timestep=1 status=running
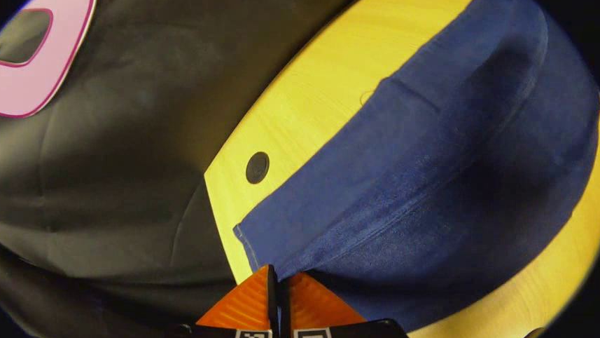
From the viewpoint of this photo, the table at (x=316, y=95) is 18.0 centimetres away.
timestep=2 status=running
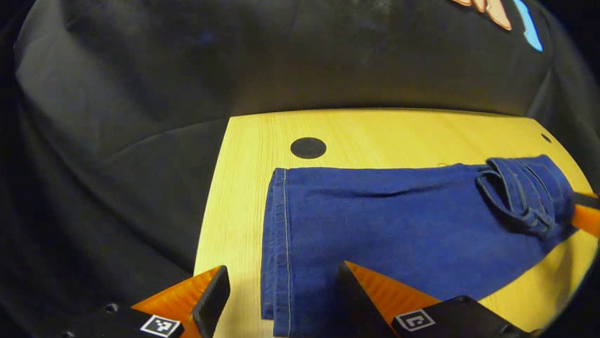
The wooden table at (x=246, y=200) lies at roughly 26.5 centimetres from the camera.
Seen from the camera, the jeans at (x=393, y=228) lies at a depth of 21.5 centimetres.
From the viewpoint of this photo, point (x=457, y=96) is 41.3 centimetres away.
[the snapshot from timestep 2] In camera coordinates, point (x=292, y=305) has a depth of 15.5 centimetres.
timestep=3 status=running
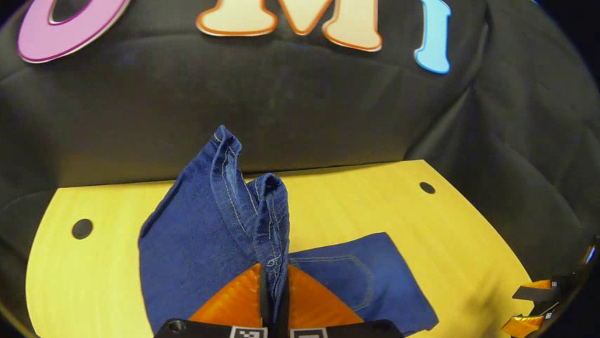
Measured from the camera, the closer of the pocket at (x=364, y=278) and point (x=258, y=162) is the pocket at (x=364, y=278).
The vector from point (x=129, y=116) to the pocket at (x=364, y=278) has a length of 47.9 centimetres.
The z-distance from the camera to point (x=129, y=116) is 28.1 centimetres.
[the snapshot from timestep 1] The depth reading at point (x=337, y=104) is 16.3 centimetres.
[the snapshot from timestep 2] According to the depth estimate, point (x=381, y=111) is 43.4 centimetres from the camera.
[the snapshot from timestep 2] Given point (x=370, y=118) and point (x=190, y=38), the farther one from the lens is point (x=370, y=118).
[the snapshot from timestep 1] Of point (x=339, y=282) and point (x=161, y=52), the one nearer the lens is point (x=339, y=282).
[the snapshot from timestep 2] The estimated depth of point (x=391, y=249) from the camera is 19.5 centimetres.
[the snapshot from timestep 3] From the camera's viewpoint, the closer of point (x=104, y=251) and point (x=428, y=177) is point (x=104, y=251).
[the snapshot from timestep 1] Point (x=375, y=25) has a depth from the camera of 15.4 centimetres.
